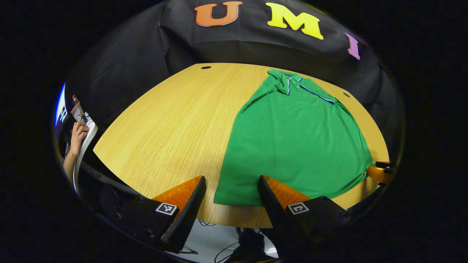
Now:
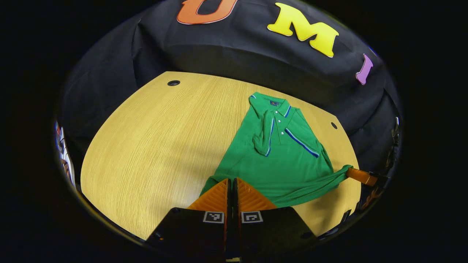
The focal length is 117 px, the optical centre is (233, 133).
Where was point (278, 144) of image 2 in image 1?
[296, 91]
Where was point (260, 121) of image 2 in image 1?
[278, 80]
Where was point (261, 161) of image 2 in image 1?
[285, 97]
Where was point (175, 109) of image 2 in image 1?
[212, 77]
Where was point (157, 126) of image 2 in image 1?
[199, 85]
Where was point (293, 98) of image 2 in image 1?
[304, 75]
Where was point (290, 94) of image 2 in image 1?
[301, 72]
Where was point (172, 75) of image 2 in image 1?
[201, 65]
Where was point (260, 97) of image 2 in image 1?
[276, 71]
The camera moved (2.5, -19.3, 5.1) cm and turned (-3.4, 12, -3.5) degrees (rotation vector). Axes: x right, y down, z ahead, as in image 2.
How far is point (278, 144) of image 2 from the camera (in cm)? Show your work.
Match in image 1: (296, 91)
Lens distortion: too large to triangulate
Depth by eye ≈ 28.8 cm
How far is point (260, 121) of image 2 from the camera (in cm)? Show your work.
Match in image 1: (278, 80)
Lens distortion: too large to triangulate
Depth by eye ≈ 32.6 cm
